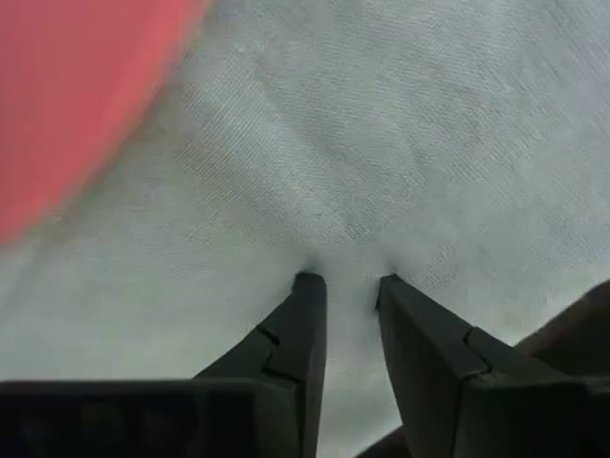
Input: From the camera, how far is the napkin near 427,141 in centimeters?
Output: 8.8 centimetres
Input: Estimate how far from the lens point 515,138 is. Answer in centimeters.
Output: 8.7 centimetres
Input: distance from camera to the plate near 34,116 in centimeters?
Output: 8.7 centimetres
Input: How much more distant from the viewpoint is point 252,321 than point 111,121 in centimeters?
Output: 2.1 centimetres
